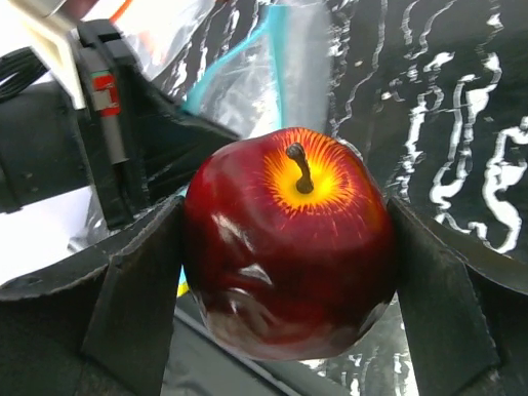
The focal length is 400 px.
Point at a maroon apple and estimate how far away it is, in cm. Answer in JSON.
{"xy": [290, 239], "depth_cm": 10.8}
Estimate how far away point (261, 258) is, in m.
0.107
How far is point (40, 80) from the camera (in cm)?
18.6
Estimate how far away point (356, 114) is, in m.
0.379
